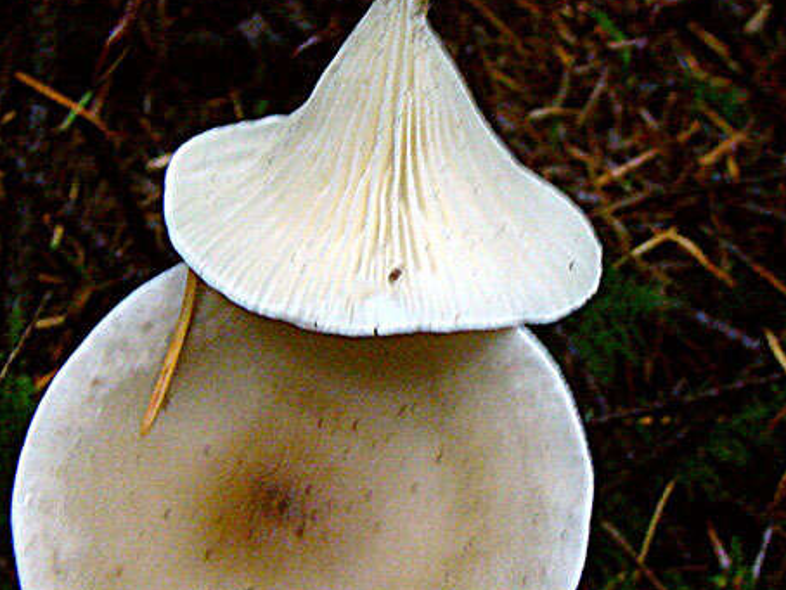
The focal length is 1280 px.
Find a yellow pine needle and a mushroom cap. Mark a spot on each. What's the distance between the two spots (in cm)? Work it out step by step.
Yellow pine needle: pixel (172, 353), depth ~ 14.7 cm
Mushroom cap: pixel (298, 532), depth ~ 14.4 cm
Offset across the image ~ 2.5 cm
Depth offset = 14.7 - 14.4 = 0.3 cm
Distance = sqrt(offset across the image**2 + depth offset**2) = sqrt(2.5**2 + 0.3**2) = 2.5 cm
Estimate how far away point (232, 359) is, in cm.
14.8
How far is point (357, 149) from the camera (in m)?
0.129
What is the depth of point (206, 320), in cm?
14.9
